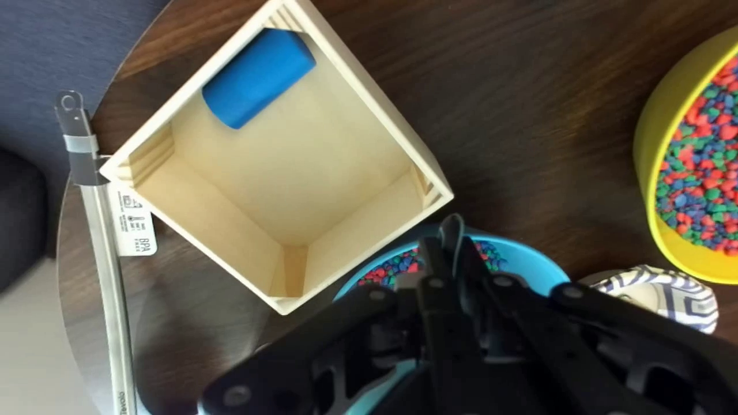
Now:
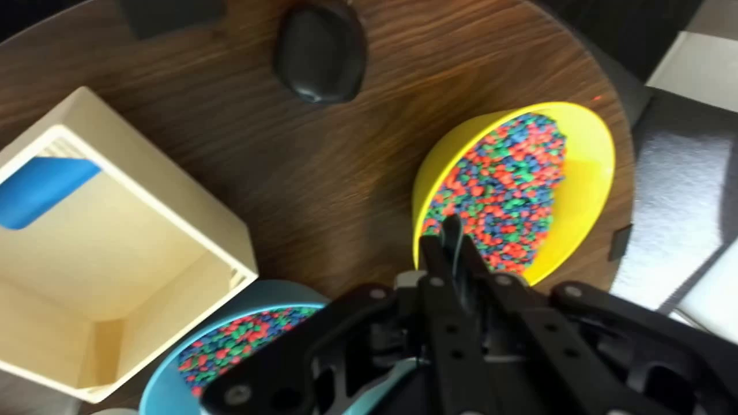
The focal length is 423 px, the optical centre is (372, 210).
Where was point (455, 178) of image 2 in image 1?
[699, 112]
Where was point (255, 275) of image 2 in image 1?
[451, 195]
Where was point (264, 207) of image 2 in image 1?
[455, 136]
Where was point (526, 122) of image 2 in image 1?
out of view
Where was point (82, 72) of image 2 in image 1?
out of view
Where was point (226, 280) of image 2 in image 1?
[416, 200]
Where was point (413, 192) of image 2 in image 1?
[637, 130]
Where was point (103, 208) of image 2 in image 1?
[304, 124]
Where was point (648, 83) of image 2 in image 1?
out of view
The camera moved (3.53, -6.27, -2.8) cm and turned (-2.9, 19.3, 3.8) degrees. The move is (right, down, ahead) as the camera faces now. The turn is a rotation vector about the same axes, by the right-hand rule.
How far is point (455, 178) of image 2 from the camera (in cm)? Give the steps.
Same point in image 1: (699, 112)
Lens distortion: small
Corrected for the turn = (699, 112) rotated by (2.9, -19.3, -3.8) degrees = (509, 93)
Parallax in y = 93 - 178 = -85 px
Pixels from centre = 93 - 210 = -117 px
Depth = (focal length · move down - pixels from centre · move ahead) / parallax = (423 · (-6.27) - (-117) · (-2.8)) / (-85) = (-2652.21 - 327.6) / (-85) = -2979.81 / (-85) = 35.1 cm
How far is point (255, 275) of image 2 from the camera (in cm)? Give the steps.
Same point in image 1: (451, 195)
Lens distortion: small
Corrected for the turn = (451, 195) rotated by (2.9, -19.3, -3.8) degrees = (305, 173)
Parallax in y = 173 - 275 = -102 px
Pixels from centre = 173 - 210 = -37 px
Depth = (focal length · move down - pixels from centre · move ahead) / parallax = (423 · (-6.27) - (-37) · (-2.8)) / (-102) = (-2652.21 - 103.6) / (-102) = -2755.81 / (-102) = 27.0 cm
